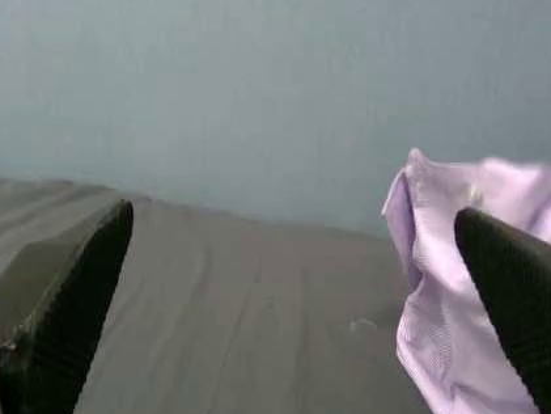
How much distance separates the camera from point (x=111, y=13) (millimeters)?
Point (x=111, y=13) is at a depth of 664 mm.
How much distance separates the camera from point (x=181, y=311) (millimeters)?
Point (x=181, y=311) is at a depth of 446 mm.
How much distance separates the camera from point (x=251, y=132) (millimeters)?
Point (x=251, y=132) is at a depth of 680 mm.
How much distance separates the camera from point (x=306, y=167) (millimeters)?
Point (x=306, y=167) is at a depth of 682 mm.
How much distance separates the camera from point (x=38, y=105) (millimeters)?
Point (x=38, y=105) is at a depth of 717 mm.
